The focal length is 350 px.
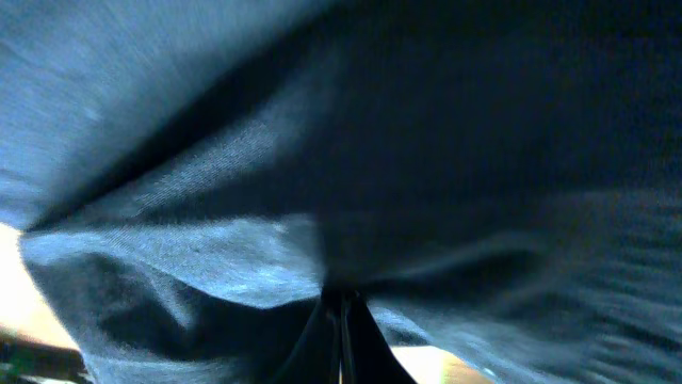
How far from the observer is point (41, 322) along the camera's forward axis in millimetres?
317

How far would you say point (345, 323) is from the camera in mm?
75

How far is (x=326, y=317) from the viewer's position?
3.08 inches

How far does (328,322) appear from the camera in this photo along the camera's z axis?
0.08 meters

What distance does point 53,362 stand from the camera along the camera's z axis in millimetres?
381

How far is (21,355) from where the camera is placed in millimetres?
371

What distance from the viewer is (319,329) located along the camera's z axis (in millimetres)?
73

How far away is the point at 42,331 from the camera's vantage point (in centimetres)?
33.4

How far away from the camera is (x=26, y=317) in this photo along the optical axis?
30.8 cm
